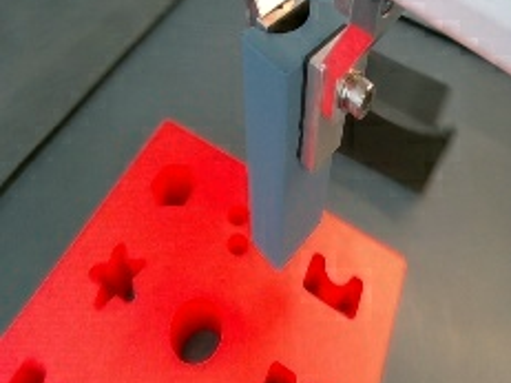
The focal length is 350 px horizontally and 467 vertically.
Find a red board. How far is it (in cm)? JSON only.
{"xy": [98, 366], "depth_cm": 21.8}
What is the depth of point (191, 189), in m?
0.303
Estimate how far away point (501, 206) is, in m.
0.367
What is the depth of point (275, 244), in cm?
17.2
